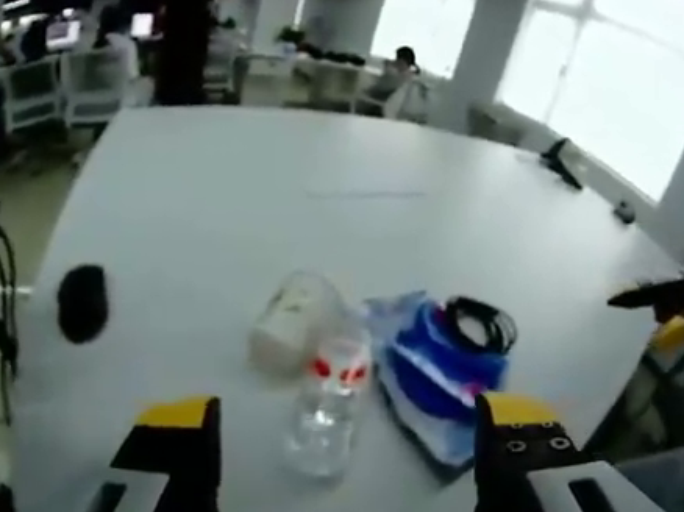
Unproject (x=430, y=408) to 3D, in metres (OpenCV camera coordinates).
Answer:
(0.086, 0.149, 0.294)

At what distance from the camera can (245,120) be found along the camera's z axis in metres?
0.86

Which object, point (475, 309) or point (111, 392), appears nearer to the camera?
point (111, 392)

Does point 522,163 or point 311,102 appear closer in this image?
point 522,163

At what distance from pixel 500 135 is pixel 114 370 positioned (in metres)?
2.62

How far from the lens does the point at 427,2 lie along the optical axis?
3042mm

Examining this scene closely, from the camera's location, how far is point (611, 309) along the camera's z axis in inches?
21.11

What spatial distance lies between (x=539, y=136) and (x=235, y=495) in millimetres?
2950

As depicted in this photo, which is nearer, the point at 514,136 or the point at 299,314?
the point at 299,314

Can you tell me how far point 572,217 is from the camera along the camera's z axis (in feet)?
3.07

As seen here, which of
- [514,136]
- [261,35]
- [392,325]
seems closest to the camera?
[392,325]

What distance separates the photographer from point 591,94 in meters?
1.79

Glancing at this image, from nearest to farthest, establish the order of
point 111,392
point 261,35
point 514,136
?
point 111,392, point 514,136, point 261,35

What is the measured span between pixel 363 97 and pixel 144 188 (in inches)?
100.50

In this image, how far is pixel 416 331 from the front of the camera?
34.2 cm

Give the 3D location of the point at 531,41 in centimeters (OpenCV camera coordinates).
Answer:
(165.0, -188.2, 210.4)

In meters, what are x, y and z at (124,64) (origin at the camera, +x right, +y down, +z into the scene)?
(-1.385, -1.203, 1.504)

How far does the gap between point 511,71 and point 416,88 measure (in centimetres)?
93.8

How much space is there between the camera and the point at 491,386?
0.30m

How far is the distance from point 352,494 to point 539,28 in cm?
326.6

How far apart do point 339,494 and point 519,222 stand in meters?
0.74

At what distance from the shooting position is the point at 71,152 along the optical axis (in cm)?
182.4

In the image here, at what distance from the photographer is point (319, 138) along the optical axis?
858 millimetres
